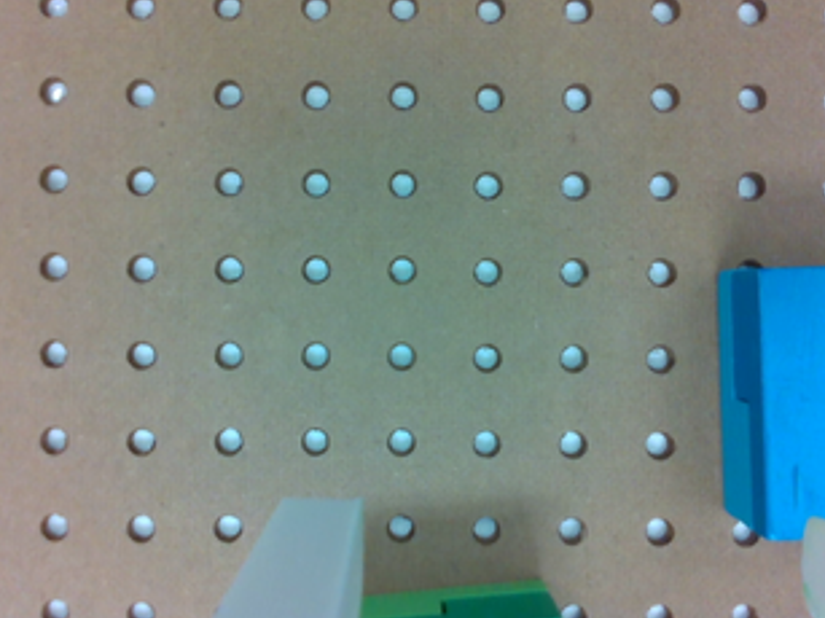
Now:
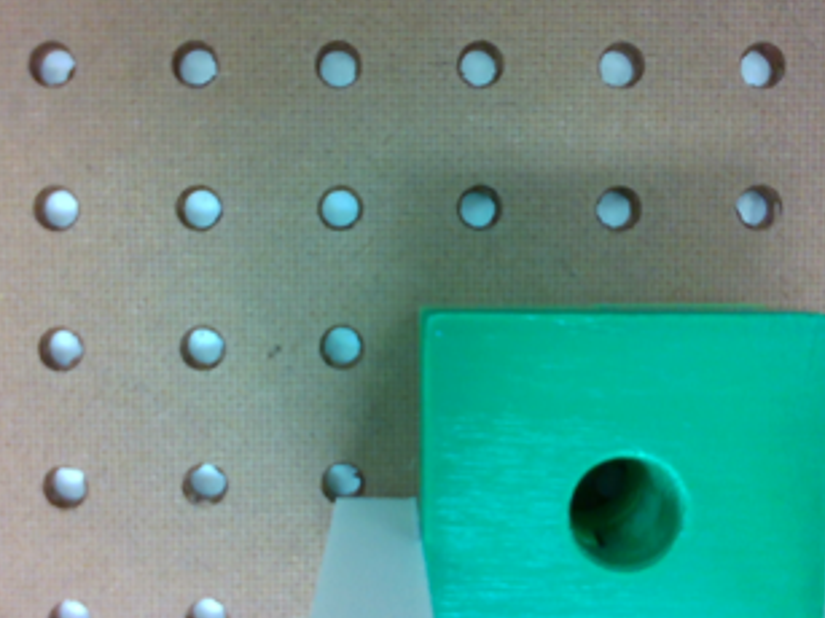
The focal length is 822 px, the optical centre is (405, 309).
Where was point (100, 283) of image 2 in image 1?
[167, 574]
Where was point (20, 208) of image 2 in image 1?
[120, 528]
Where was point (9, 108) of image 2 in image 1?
[115, 468]
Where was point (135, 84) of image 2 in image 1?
[192, 454]
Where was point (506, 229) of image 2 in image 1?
[417, 542]
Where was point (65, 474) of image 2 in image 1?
out of view
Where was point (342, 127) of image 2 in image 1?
[317, 479]
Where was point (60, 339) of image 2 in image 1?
[141, 607]
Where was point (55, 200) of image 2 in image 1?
[141, 522]
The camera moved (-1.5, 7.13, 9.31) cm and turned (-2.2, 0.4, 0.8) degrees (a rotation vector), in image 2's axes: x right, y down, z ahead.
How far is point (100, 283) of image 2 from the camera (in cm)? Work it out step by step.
Same point in image 1: (167, 574)
Lens distortion: small
Without the rotation = (167, 574) rotated by (2.2, -0.4, -0.8) degrees = (167, 543)
Disparity in y = 543 − 283 = 260 px
Pixels from centre = 543 − 309 = 234 px
Depth = (focal length × move down − pixels from centre × move ahead) ÷ disparity = (822 × 7.13 − 234 × 9.31) ÷ 260 = (5860.86 − 2178.54) ÷ 260 = 3682.32 ÷ 260 = 14.2 cm
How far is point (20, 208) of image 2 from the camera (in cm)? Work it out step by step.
Same point in image 1: (120, 528)
Lens distortion: small
Without the rotation = (120, 528) rotated by (2.2, -0.4, -0.8) degrees = (119, 499)
Disparity in y = 499 − 208 = 291 px
Pixels from centre = 499 − 309 = 190 px
Depth = (focal length × move down − pixels from centre × move ahead) ÷ disparity = (822 × 7.13 − 190 × 9.31) ÷ 291 = (5860.86 − 1768.9) ÷ 291 = 4091.96 ÷ 291 = 14.1 cm
